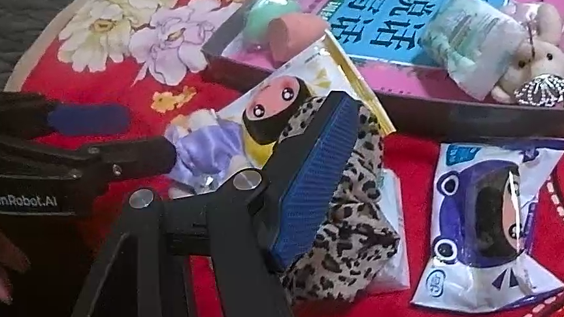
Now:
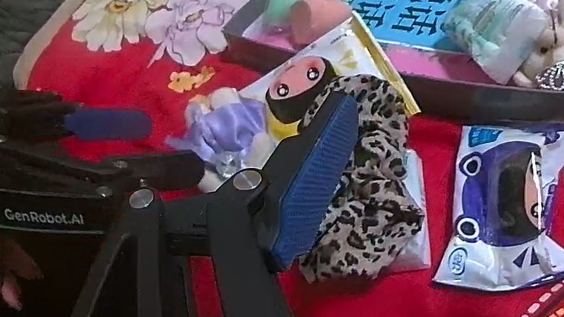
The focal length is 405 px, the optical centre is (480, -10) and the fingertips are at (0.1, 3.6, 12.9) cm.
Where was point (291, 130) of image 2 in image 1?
[267, 151]
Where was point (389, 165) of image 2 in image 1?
[362, 188]
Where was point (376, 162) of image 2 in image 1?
[348, 185]
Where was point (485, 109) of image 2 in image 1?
[463, 126]
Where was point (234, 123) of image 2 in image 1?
[211, 145]
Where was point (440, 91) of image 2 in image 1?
[417, 108]
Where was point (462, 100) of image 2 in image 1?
[439, 118]
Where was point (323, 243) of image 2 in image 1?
[298, 267]
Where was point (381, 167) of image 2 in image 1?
[354, 190]
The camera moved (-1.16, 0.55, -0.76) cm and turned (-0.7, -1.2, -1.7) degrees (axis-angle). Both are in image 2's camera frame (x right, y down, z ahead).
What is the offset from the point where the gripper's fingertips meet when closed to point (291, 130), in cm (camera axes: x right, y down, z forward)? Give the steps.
Match in image 1: (267, 151)
Lens distortion: too large to triangulate
Depth ≈ 21.9 cm
Right of the camera ≈ -11.6 cm
Down from the camera ≈ 8.6 cm
From the fingertips = (right, down, depth) - fingertips = (-11.6, 8.6, 21.9) - (0.1, 3.6, 12.9) = (-11.7, 5.0, 9.0) cm
Between the fingers? no
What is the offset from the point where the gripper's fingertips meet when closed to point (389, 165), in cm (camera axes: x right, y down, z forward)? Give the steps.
Match in image 1: (362, 188)
Lens distortion: too large to triangulate
Depth ≈ 18.6 cm
Right of the camera ≈ -4.6 cm
Down from the camera ≈ 8.8 cm
From the fingertips = (right, down, depth) - fingertips = (-4.6, 8.8, 18.6) - (0.1, 3.6, 12.9) = (-4.7, 5.2, 5.7) cm
Between the fingers? no
